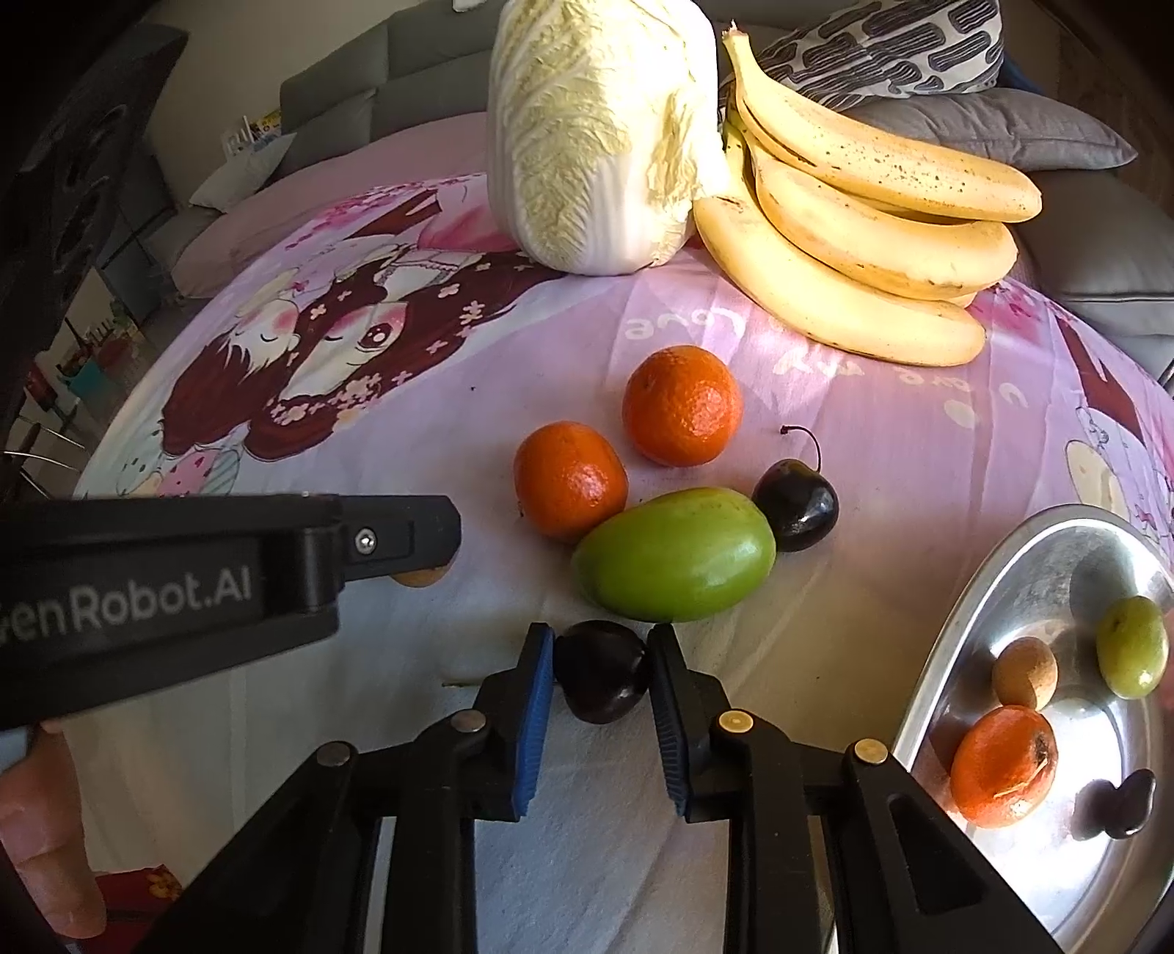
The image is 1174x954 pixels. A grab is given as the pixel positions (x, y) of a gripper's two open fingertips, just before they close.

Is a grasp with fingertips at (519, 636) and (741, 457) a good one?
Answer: No

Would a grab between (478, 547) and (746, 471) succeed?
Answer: No

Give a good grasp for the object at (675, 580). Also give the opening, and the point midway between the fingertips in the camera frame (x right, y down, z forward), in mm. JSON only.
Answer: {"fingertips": [[500, 525], [790, 555]], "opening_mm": 89, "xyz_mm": [13, 7, 132]}

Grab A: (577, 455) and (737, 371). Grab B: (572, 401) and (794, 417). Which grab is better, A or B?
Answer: B

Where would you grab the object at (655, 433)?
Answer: [[593, 422], [770, 432]]

